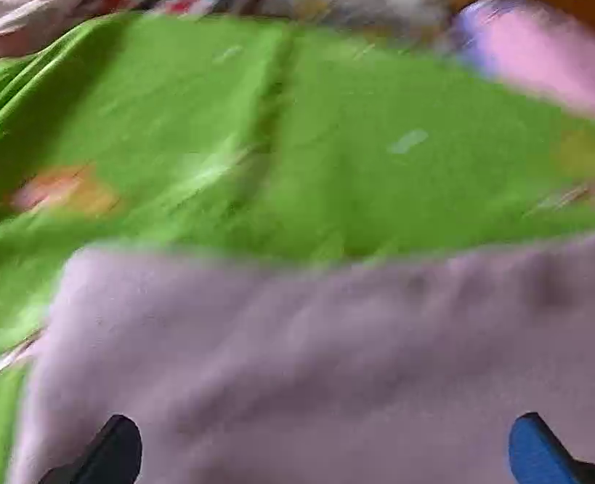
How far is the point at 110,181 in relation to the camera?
0.212 m

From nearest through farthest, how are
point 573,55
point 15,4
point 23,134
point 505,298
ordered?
point 505,298 < point 23,134 < point 15,4 < point 573,55

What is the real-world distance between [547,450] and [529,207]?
217 mm

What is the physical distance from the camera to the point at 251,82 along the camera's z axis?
290mm

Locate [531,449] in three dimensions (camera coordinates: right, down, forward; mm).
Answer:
(51, 44, 81)

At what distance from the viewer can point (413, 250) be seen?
21.5 centimetres

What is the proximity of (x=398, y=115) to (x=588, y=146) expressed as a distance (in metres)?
0.201

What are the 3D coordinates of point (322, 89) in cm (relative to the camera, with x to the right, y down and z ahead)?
(1.6, -10.6, 29.9)

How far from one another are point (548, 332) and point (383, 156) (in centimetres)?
13.8

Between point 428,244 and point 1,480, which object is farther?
point 428,244

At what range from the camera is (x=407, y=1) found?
107.3cm

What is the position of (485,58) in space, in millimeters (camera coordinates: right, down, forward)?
(459, -474, 995)

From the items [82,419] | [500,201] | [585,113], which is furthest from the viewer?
[585,113]

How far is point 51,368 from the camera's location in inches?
4.86

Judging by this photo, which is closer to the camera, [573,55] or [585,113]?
[585,113]

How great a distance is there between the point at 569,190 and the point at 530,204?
57mm

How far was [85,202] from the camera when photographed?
20.0cm

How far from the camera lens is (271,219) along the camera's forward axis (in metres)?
0.212

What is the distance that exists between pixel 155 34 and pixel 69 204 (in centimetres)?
19.6

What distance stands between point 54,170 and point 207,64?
13.9 cm

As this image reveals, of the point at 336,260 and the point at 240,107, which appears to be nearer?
the point at 336,260

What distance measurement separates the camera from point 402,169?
25.5cm

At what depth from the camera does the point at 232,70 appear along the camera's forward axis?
0.977 feet
